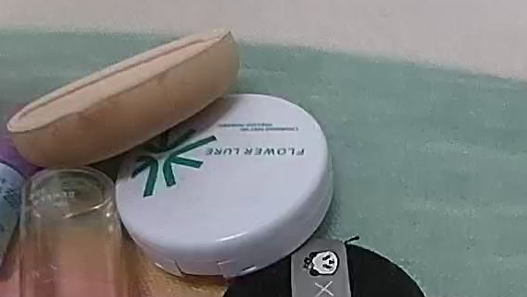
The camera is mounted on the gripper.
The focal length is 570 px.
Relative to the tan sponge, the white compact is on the right in the image.
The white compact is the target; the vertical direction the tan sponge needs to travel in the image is down.
